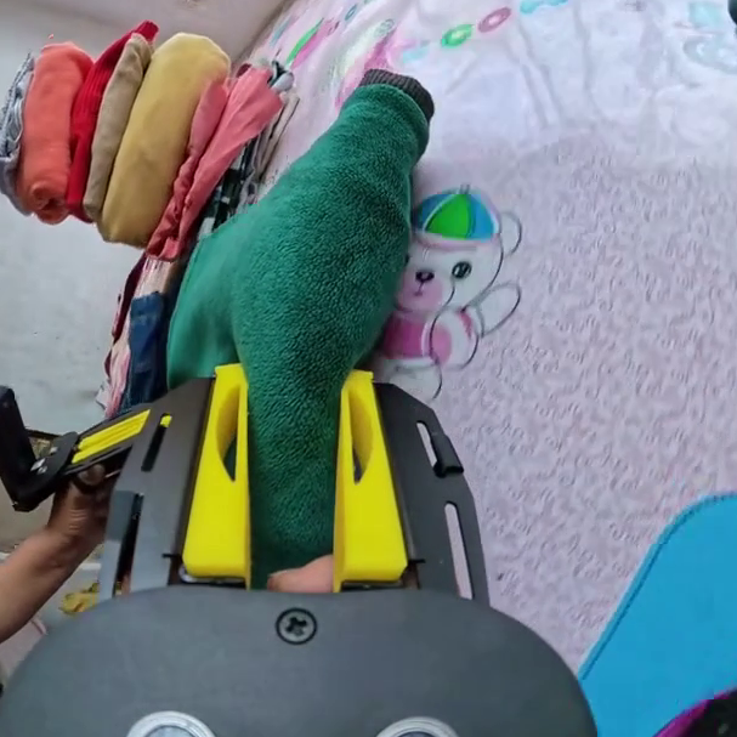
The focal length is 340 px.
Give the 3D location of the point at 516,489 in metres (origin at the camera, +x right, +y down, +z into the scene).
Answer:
(0.085, 0.066, 0.178)

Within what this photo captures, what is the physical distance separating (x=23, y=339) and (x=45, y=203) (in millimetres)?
1706

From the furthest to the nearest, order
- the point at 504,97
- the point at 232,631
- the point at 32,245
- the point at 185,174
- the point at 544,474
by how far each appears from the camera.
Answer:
the point at 32,245, the point at 185,174, the point at 504,97, the point at 544,474, the point at 232,631

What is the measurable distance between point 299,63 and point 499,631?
1.035 metres

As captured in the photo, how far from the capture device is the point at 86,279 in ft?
5.258

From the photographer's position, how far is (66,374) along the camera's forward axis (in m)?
1.572

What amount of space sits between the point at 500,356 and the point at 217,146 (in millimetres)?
587

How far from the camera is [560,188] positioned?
0.192 m

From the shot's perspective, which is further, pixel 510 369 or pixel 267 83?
pixel 267 83

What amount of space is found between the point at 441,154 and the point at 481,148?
4.2cm

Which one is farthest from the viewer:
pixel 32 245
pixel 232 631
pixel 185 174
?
pixel 32 245

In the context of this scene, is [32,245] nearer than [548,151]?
No

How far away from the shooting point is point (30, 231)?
4.190 feet

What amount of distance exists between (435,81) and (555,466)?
374mm

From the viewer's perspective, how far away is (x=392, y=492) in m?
0.078

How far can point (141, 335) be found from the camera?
0.530 meters

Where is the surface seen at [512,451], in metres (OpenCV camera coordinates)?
(0.083, 0.046, 0.186)

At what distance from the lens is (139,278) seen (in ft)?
5.102

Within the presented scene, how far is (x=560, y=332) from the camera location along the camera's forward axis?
0.182 meters

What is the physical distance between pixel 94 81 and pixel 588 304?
869 mm

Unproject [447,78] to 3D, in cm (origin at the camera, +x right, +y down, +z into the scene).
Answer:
(10.1, -29.7, 28.0)

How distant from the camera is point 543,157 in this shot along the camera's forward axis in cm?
20.3

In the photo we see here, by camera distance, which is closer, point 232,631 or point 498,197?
point 232,631
